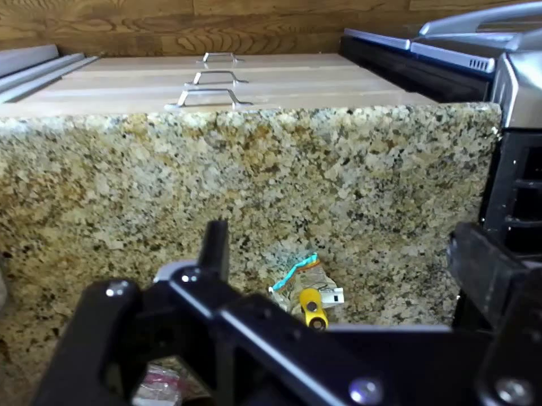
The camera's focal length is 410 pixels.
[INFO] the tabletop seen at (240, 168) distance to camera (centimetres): 54
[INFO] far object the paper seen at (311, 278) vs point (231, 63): point (231, 63)
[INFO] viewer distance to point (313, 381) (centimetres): 7
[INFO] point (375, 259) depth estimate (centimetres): 62
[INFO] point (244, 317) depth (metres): 0.09
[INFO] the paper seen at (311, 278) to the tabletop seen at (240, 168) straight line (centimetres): 21
